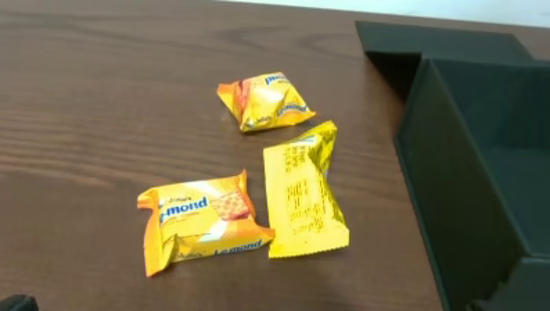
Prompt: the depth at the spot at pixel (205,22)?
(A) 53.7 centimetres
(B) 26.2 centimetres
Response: A

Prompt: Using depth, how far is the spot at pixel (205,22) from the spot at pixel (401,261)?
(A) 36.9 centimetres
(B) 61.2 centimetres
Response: A

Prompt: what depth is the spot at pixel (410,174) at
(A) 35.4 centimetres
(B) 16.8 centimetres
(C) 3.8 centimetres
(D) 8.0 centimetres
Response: A

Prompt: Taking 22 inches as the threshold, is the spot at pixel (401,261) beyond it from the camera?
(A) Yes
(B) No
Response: B

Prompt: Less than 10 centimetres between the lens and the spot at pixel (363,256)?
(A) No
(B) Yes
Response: A

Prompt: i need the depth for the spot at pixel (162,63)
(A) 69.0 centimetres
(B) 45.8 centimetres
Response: B

